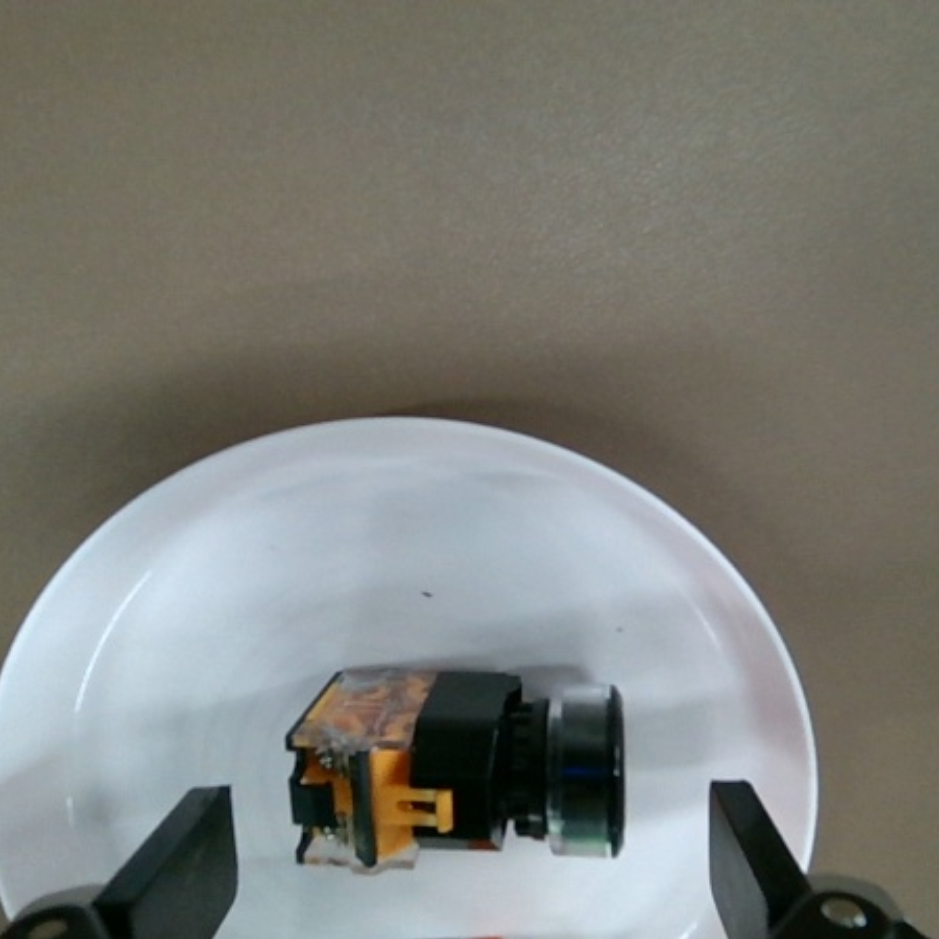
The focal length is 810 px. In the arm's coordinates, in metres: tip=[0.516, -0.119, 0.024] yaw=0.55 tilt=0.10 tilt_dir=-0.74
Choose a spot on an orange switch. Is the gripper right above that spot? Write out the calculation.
Orange switch: at (460, 766)
Going straight down, the gripper lands at: (470, 798)
Error right in the picture ≈ -0.001 m
Error up in the picture ≈ 0.010 m
Picture right, in the arm's axes = (cos(yaw), sin(yaw)) = (cos(0.55), sin(0.55)) = (0.853, 0.523)
Picture up, in the arm's axes = (-sin(yaw), cos(yaw)) = (-0.523, 0.853)
Move = error right × picture right + error up × picture up = -0.001 × (0.853, 0.523) + 0.010 × (-0.523, 0.853) = (-0.006, 0.008) m
Goal = tip + move = (0.516, -0.119) + (-0.006, 0.008) = (0.510, -0.111) m
Length of the move = √((-0.006)² + 0.008²) = 0.010 m
Lined up (within 0.02 m)? 0.010 < 0.02, so yes
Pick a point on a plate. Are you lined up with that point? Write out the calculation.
Plate: at (167, 629)
Going straight down, the gripper lands at: (470, 798)
Error right in the picture ≈ -0.069 m
Error up in the picture ≈ 0.028 m
Picture right, in the arm's axes = (cos(yaw), sin(yaw)) = (cos(0.55), sin(0.55)) = (0.853, 0.523)
Picture up, in the arm's axes = (-sin(yaw), cos(yaw)) = (-0.523, 0.853)
Move = error right × picture right + error up × picture up = -0.069 × (0.853, 0.523) + 0.028 × (-0.523, 0.853) = (-0.074, -0.012) m
Goal = tip + move = (0.516, -0.119) + (-0.074, -0.012) = (0.442, -0.131) m
Length of the move = √((-0.074)² + (-0.012)²) = 0.075 m
Lined up (within 0.02 m)? 0.075 ≥ 0.02, so no
